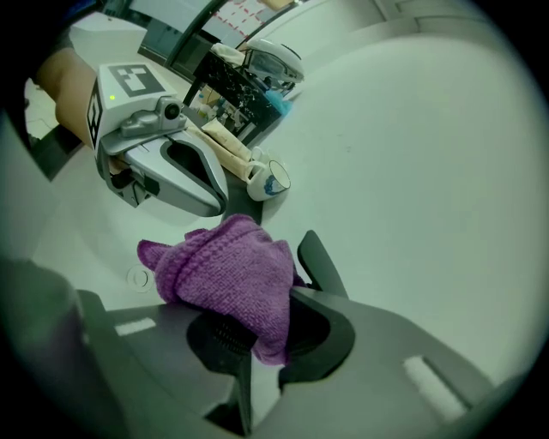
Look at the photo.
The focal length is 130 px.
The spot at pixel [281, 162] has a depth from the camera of 15.1 in.
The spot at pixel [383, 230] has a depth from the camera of 5.7 in.
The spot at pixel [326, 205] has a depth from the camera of 8.9 in.
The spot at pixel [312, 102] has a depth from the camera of 19.2 in.
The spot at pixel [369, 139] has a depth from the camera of 8.2 in.
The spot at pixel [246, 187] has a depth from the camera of 13.3 in.
